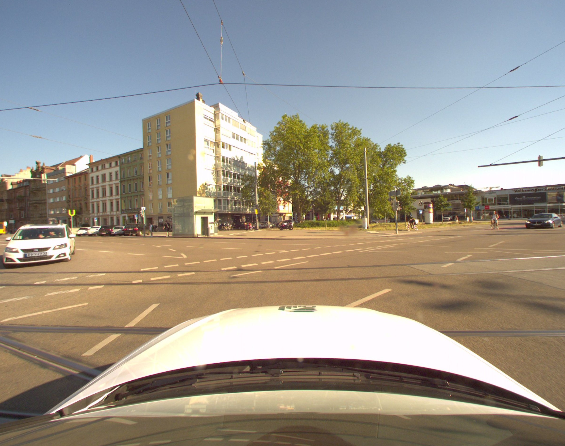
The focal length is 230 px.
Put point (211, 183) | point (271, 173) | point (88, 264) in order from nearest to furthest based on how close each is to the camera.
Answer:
point (88, 264) → point (271, 173) → point (211, 183)

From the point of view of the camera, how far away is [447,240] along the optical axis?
42.4 feet

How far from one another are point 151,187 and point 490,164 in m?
52.4

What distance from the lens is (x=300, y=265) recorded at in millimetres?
7512

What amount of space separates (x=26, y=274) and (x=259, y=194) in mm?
35948

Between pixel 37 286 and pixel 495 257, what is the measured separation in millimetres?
13984

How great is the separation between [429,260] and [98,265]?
1241 centimetres

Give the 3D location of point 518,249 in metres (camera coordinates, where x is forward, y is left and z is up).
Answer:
(8.63, -9.35, -1.06)

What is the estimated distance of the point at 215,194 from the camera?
145 ft

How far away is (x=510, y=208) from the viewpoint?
51.9 meters

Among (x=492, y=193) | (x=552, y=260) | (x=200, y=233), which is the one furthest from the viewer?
(x=492, y=193)

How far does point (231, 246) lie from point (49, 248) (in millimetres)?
7680

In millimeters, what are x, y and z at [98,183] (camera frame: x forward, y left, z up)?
(57219, 43966, 9506)

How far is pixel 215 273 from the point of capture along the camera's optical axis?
7.03 meters

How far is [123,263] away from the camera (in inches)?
377

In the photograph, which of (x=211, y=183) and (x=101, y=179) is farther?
(x=101, y=179)

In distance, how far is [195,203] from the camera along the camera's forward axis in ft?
78.8

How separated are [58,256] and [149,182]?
4213 cm

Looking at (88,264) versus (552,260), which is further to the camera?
(88,264)

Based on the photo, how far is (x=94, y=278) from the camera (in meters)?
7.19

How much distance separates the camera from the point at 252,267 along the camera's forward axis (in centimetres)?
770

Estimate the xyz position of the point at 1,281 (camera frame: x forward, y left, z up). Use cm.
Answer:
(735, 838, -172)

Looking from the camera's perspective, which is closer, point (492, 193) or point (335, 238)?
point (335, 238)
